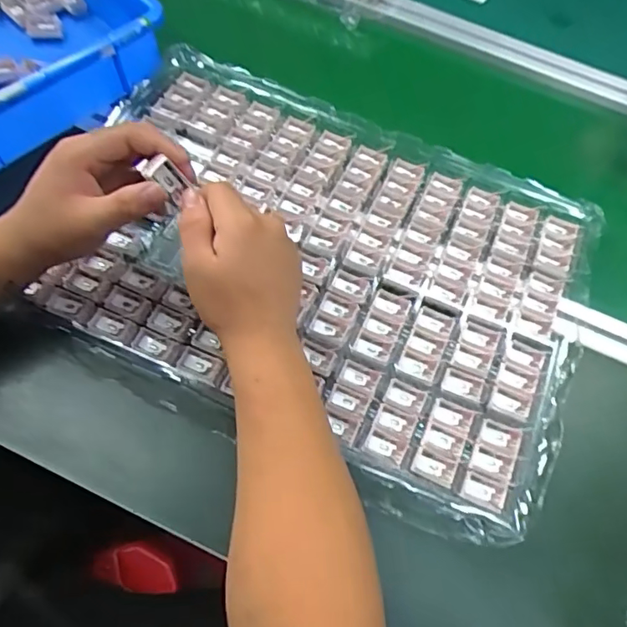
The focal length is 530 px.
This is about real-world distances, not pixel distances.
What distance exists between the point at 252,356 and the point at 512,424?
0.746 ft

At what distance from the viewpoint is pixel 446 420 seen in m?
0.432

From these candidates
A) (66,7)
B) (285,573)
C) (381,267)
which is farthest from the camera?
(66,7)

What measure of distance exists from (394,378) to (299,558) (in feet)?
0.580

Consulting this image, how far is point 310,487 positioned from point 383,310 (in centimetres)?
18.9

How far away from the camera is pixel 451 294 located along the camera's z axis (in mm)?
484

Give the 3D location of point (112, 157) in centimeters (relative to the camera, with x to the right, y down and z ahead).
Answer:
(-13.8, -10.7, 37.7)

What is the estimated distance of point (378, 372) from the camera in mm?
448

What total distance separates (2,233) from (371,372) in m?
0.296

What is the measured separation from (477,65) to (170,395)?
574mm

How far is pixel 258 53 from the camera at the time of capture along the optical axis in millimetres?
790

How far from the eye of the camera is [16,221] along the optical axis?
0.386m

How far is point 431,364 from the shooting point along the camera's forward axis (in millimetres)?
454

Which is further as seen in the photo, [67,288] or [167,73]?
[167,73]

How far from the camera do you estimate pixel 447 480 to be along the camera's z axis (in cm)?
41.2

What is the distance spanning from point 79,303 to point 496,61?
57.9 centimetres

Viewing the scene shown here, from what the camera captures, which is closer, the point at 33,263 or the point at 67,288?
the point at 33,263

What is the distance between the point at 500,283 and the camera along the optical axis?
49.2 cm

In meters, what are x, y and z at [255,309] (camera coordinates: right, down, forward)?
(-0.040, -0.002, 0.366)

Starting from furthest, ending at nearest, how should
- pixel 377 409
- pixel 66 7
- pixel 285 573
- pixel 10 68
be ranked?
pixel 66 7, pixel 10 68, pixel 377 409, pixel 285 573

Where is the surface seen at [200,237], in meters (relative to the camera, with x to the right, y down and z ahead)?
(-0.075, -0.051, 0.359)

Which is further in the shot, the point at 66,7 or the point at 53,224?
the point at 66,7

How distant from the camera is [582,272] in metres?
0.491
